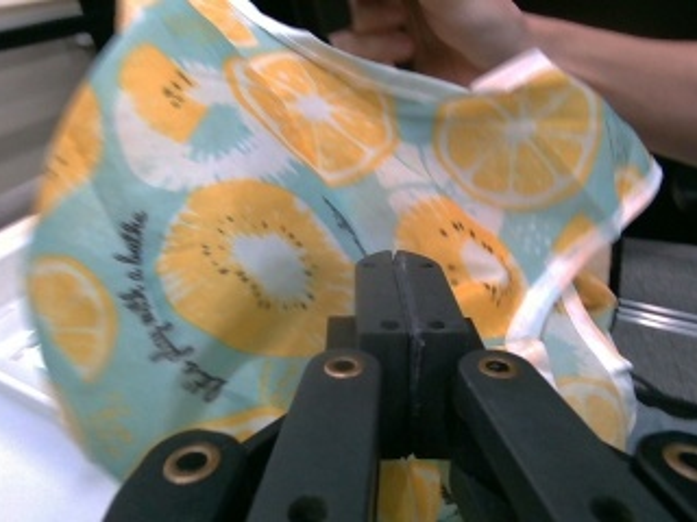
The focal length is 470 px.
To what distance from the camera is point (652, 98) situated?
28.6 centimetres

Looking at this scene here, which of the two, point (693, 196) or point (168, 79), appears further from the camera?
point (693, 196)

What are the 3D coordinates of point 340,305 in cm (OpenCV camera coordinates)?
(-0.2, 1.1, 11.4)

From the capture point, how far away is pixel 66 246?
0.324ft

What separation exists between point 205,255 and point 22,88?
169.7 centimetres

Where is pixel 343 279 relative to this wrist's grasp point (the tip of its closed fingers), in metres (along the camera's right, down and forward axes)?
(-0.011, -0.003, 0.001)

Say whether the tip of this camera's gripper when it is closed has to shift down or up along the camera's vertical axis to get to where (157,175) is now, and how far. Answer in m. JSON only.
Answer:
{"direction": "up", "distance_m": 0.027}

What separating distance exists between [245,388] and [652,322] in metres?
1.395

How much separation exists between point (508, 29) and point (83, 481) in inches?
13.16

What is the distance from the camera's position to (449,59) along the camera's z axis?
26.7 cm

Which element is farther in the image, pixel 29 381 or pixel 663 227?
pixel 663 227

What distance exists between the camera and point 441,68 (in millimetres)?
272

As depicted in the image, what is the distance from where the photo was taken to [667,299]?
1.299 meters

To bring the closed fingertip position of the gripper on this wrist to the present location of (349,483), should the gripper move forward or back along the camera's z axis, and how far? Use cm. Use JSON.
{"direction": "back", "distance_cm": 6.3}

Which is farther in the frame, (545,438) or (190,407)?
(190,407)

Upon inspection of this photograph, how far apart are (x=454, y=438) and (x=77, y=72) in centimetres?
184.1

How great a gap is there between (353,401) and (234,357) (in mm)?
45

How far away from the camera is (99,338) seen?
0.321 ft

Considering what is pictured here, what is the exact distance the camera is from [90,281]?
98 mm

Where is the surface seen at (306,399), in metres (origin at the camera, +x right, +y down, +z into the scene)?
(-0.006, 0.019, 0.063)

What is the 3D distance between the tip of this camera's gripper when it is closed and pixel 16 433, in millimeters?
284

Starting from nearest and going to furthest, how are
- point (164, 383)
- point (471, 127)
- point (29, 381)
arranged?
point (164, 383), point (471, 127), point (29, 381)

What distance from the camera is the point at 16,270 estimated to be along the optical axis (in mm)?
384

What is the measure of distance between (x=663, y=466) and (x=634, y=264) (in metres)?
1.600

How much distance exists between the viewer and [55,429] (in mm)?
283

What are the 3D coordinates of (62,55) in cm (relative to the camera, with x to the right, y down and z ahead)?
(-90.6, -65.1, 148.4)

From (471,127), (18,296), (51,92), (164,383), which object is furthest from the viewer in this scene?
(51,92)
